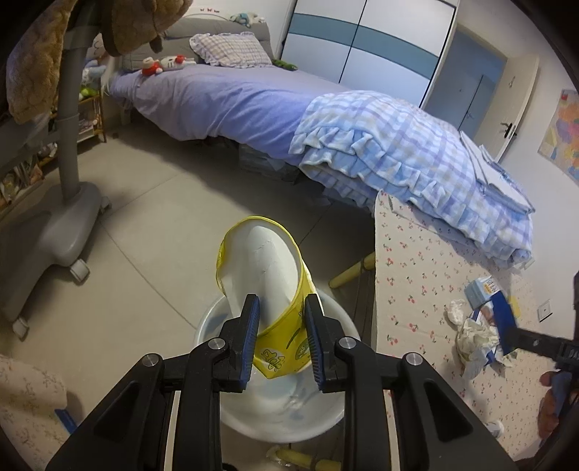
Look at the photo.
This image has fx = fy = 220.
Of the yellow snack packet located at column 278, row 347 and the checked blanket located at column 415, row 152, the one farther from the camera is the checked blanket.
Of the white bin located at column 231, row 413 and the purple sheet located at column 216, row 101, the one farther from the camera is the purple sheet.
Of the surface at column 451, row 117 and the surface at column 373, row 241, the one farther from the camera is the surface at column 451, row 117.
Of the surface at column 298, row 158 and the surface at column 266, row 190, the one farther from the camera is the surface at column 266, row 190.
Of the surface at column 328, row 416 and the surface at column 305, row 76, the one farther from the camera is the surface at column 305, row 76.
